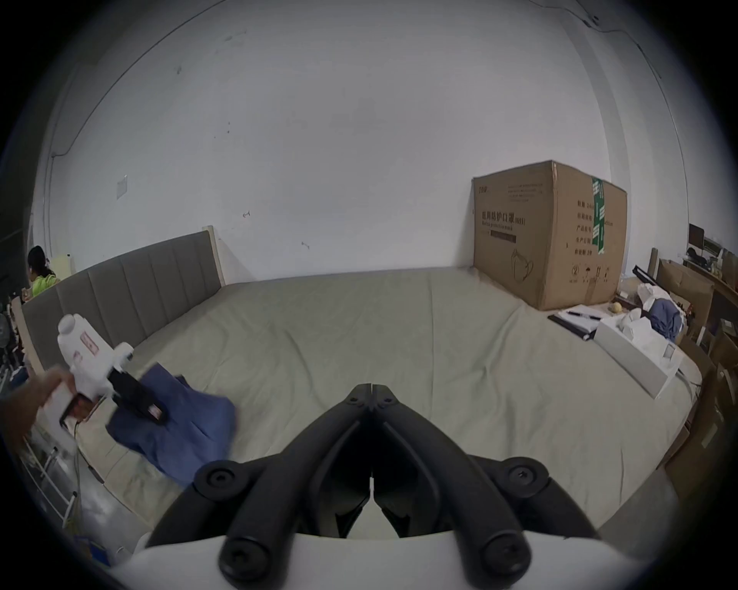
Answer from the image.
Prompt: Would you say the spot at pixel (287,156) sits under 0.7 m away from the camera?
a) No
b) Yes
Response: a

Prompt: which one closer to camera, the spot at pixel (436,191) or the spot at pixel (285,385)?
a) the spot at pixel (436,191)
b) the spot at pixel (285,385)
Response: b

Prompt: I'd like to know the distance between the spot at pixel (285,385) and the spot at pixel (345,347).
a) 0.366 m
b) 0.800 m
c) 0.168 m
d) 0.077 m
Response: c

